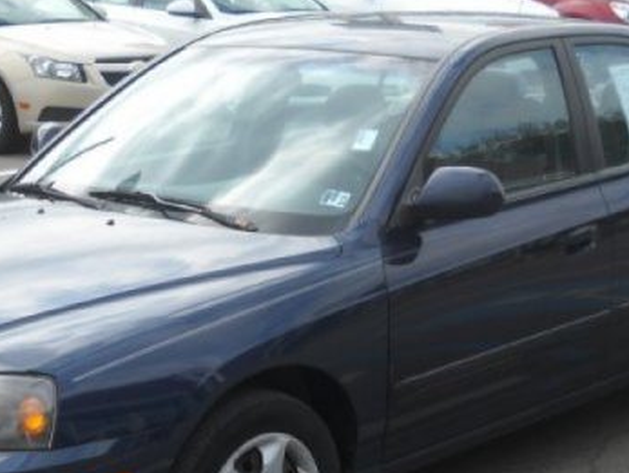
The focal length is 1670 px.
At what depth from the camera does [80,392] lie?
4.06m

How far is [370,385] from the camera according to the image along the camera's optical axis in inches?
187

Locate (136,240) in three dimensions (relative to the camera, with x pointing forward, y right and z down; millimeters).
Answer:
(4910, -522, 11)

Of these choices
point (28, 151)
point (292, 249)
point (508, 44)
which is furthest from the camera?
point (28, 151)

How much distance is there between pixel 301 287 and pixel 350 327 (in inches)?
7.6

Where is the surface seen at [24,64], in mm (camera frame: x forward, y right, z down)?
(14037, -2424, -1436)

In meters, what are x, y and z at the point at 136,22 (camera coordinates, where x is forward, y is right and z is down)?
(16.89, -1.78, -2.14)

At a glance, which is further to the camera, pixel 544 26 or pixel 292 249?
pixel 544 26

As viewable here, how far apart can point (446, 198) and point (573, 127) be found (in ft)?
3.54

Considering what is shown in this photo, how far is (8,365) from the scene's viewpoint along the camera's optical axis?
4.10 m

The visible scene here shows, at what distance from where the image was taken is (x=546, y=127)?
223 inches

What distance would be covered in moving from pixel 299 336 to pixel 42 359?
29.5 inches

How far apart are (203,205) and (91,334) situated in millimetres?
1018

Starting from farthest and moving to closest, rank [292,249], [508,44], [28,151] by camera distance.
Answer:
[28,151] → [508,44] → [292,249]

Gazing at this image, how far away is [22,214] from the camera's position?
533 cm

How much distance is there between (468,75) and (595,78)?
72 centimetres

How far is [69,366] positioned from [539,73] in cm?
228

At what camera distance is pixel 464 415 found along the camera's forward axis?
514cm

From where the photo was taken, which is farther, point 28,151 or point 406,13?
point 28,151

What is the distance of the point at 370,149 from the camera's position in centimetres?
515

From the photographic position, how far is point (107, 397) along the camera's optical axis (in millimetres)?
4092

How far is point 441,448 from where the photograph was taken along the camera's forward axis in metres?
5.10

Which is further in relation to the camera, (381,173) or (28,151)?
(28,151)
